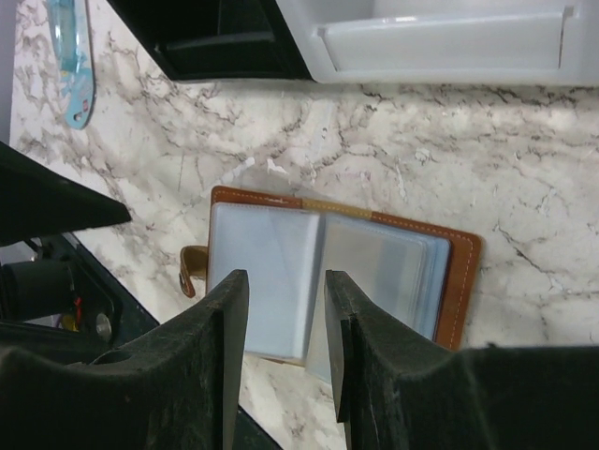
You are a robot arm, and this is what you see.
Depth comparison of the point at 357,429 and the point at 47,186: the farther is the point at 47,186.
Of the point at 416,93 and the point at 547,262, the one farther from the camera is the point at 416,93.
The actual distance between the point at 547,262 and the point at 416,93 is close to 9.7 cm.
